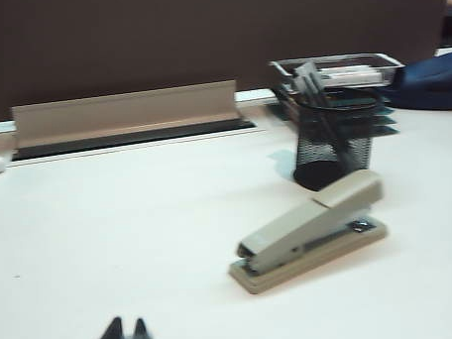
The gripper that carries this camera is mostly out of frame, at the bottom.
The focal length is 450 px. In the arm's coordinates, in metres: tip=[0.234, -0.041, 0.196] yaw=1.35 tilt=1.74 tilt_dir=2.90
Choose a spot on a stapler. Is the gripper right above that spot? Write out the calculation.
Stapler: at (312, 230)
Spot straight below the gripper: below the picture
Error right in the picture: about 0.113 m
Error up in the picture: about 0.262 m
Picture right, in the arm's axes = (cos(yaw), sin(yaw)) = (cos(1.35), sin(1.35)) = (0.219, 0.976)
Picture up, in the arm's axes = (-sin(yaw), cos(yaw)) = (-0.976, 0.219)
Move = error right * picture right + error up * picture up = 0.113 * (0.219, 0.976) + 0.262 * (-0.976, 0.219) = (-0.231, 0.168) m
Target = tip + move = (0.234, -0.041) + (-0.231, 0.168) = (0.003, 0.127) m
Distance to move = sqrt((-0.231)^2 + 0.168^2) = 0.286 m
Lined up (within 0.02 m)? 0.286 >= 0.02, so no
